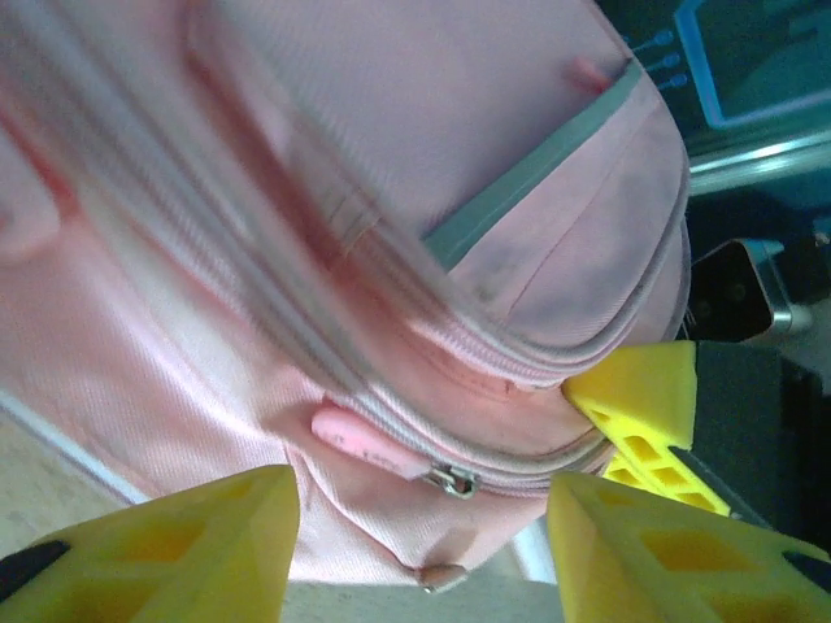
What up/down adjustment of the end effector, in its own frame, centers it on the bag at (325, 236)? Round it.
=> 4 centimeters up
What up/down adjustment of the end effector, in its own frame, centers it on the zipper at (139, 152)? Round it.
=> 6 centimeters up
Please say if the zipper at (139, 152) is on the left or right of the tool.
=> left
